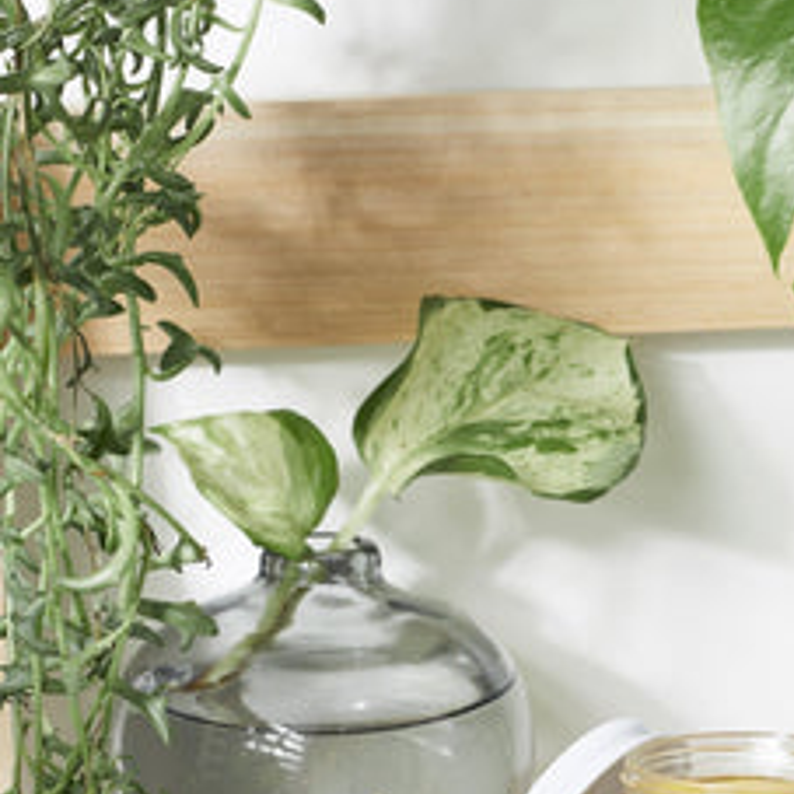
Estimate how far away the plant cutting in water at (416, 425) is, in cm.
149.5
